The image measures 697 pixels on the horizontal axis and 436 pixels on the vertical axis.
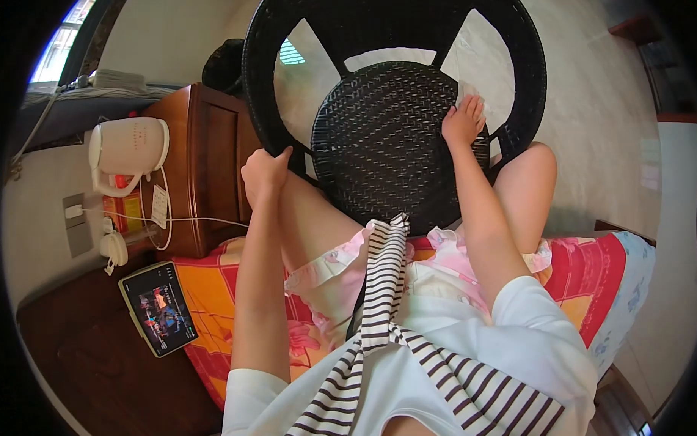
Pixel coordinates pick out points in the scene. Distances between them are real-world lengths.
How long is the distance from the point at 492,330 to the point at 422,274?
191 millimetres

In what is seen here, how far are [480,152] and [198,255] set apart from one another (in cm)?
76.3

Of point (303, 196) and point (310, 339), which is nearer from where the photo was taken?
point (303, 196)

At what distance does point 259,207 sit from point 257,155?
10.8 centimetres

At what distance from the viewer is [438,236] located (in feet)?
1.488

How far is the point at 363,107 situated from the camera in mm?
506

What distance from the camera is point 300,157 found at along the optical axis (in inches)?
19.58

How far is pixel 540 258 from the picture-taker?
1.072 ft

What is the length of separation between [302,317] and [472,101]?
657 mm

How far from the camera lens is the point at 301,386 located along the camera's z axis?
195mm

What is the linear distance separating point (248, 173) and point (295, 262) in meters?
0.183

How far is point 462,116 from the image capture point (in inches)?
16.93

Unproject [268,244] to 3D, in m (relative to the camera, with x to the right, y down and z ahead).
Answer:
(-0.115, 0.037, 0.319)

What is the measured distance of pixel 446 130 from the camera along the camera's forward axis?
0.440m

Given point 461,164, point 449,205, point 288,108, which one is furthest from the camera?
point 288,108

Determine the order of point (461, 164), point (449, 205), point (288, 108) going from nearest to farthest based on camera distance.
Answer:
1. point (461, 164)
2. point (449, 205)
3. point (288, 108)

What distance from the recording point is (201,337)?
0.604m

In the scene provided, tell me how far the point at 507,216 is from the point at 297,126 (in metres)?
0.844

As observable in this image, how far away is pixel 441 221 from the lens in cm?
52.0

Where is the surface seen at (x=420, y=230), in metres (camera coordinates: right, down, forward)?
(0.167, 0.029, 0.528)

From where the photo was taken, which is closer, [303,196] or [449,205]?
[303,196]

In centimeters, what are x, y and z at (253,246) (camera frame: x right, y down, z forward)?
(-13.3, 3.9, 30.9)
